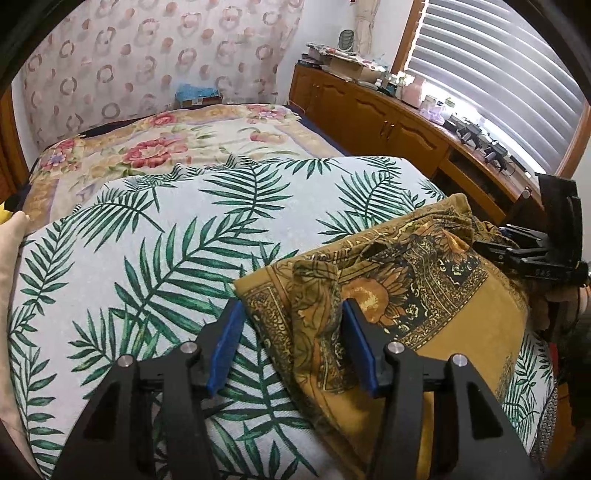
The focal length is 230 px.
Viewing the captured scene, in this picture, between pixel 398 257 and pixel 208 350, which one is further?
pixel 398 257

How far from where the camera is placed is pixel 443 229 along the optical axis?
0.560 ft

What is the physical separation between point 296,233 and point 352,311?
0.09 m

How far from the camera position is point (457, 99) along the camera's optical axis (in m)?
1.01

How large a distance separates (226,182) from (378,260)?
149 millimetres

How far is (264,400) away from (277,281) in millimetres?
68

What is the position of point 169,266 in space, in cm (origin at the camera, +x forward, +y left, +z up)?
(13.7, 8.3, -1.4)

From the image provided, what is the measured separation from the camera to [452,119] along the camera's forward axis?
1021 millimetres

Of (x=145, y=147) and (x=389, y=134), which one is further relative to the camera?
(x=389, y=134)

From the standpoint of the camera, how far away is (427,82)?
1.12 metres

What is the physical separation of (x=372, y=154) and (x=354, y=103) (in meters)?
0.39

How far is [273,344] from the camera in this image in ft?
0.36

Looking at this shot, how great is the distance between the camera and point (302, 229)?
0.604ft

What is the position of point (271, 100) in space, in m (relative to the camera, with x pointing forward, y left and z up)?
(1.723, 0.190, 1.292)

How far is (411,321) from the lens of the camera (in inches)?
4.93

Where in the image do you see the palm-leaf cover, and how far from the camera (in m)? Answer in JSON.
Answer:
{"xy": [166, 240], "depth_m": 0.149}

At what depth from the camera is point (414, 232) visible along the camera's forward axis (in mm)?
163

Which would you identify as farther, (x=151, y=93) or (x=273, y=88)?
(x=273, y=88)
